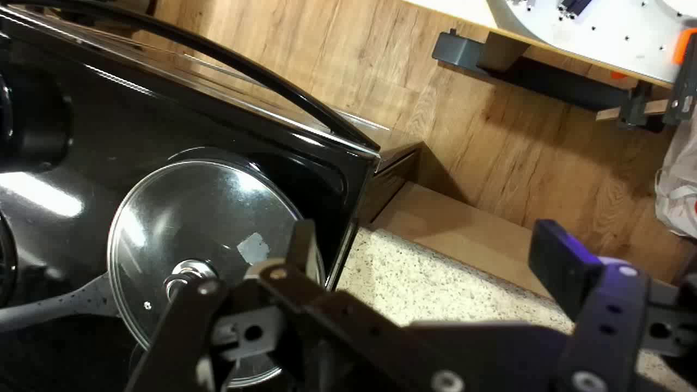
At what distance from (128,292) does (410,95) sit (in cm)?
110.6

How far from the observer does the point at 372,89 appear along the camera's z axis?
138.8 cm

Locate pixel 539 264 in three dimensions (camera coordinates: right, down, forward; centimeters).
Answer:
(7.3, 2.6, 15.4)

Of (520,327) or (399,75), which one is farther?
(399,75)

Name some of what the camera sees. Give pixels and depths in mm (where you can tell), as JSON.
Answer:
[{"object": "stove", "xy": [142, 125], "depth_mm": 504}, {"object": "glass-lidded pan", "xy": [196, 218]}]

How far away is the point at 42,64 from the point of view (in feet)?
1.706

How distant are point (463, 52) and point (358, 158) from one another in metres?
0.904

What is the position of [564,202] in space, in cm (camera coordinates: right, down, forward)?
(69.5, 1.7, 129.9)

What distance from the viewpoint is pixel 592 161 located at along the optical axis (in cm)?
125.9

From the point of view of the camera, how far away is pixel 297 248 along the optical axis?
13.4 cm

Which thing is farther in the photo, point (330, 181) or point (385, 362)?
point (330, 181)

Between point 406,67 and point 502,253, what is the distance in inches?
33.96

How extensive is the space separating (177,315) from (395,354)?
0.055m

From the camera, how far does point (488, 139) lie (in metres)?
1.324

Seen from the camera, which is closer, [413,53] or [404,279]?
[404,279]

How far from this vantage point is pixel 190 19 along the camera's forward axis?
1526mm

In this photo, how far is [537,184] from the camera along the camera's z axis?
131.0 cm

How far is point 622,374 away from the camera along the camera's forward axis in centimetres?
7.2
